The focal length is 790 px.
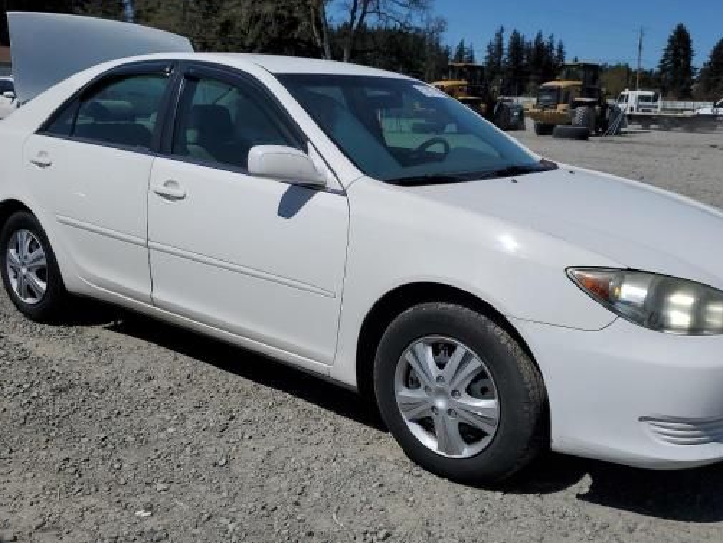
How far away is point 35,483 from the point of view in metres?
3.05

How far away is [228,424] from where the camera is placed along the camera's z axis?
359 centimetres

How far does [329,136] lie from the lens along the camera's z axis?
3414mm

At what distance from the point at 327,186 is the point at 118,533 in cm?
154

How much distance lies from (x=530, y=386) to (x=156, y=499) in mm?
1454

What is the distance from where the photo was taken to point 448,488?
3.05 metres

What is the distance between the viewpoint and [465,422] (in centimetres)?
297

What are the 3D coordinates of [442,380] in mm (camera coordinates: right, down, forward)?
(310, 417, 2981)

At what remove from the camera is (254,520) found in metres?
2.82

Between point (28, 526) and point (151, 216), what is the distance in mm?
1620

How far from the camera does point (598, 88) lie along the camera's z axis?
33.9m

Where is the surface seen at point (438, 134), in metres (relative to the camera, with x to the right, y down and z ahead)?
(0.39, -0.69, 3.96)

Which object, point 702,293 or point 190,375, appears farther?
point 190,375

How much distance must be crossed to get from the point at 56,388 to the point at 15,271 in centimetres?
126

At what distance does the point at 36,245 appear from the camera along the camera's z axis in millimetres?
4708

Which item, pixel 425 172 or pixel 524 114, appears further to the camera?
pixel 524 114

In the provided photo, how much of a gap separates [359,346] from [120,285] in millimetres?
1604

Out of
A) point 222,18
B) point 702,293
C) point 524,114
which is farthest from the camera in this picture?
point 222,18

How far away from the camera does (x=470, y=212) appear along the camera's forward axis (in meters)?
2.96

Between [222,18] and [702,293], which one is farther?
[222,18]

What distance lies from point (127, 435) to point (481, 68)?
34992 mm

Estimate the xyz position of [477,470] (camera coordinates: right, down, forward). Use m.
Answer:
(0.44, 0.75, 2.96)

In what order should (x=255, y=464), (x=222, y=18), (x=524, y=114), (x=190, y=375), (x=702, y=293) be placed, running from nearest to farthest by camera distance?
(x=702, y=293) < (x=255, y=464) < (x=190, y=375) < (x=524, y=114) < (x=222, y=18)
